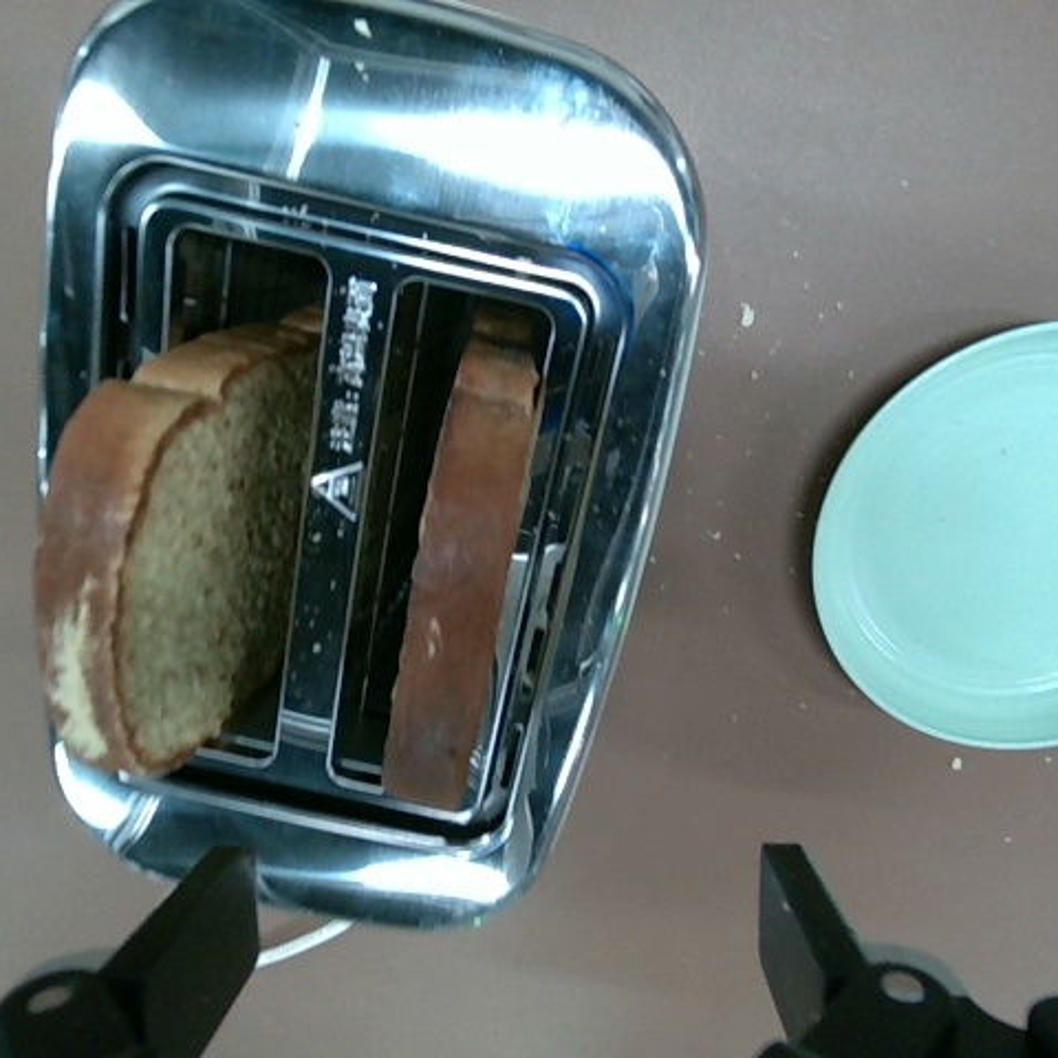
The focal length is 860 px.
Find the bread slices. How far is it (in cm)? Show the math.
Location: (184, 563)
Edges: (137, 774), (193, 339)
Size in pixels = √((193 - 137)² + (774 - 339)²) = 439 px
Physical size ≈ 10.3 cm
Depth = focal length × physical size / size in pixels = 860 × 10.3 / 439 = 20.2 cm
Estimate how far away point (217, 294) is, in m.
0.212
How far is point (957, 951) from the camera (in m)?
0.479
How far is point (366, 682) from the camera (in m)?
0.230
